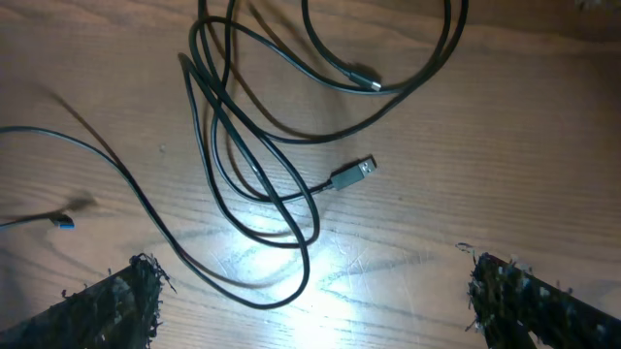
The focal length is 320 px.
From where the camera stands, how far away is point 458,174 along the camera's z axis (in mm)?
271

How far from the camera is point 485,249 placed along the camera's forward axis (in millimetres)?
280

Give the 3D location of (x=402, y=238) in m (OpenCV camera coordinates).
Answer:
(0.086, 0.060, 0.287)

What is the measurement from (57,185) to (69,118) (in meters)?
0.071

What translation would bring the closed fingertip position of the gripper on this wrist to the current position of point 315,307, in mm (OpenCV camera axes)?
(8, 98, 215)

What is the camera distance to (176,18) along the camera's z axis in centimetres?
27.6

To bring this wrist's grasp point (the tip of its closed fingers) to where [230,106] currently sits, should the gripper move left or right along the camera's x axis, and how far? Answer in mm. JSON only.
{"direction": "left", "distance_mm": 68}

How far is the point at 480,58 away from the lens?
0.832 ft

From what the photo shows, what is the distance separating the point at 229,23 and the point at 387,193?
0.201m

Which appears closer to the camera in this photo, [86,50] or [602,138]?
[602,138]

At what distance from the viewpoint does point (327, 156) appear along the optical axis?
28.2cm

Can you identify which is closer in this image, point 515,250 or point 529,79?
point 529,79

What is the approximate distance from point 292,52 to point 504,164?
20.4cm

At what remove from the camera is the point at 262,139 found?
275 mm

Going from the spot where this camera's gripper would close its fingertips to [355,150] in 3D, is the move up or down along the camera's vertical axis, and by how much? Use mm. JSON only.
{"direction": "up", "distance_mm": 55}

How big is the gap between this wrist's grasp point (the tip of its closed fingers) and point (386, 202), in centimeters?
20.1

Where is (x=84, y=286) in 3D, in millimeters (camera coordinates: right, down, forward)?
(-241, 123, 337)

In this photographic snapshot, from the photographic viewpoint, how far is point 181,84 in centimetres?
28.6

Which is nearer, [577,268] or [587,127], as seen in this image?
[587,127]

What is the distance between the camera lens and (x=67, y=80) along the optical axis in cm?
29.8

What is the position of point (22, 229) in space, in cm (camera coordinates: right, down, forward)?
(-30.4, 6.0, 33.3)

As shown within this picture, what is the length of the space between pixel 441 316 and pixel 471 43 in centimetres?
24.5

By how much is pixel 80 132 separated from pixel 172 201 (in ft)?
0.370

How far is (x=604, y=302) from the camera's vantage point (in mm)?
276

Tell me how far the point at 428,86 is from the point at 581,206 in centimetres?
16.5
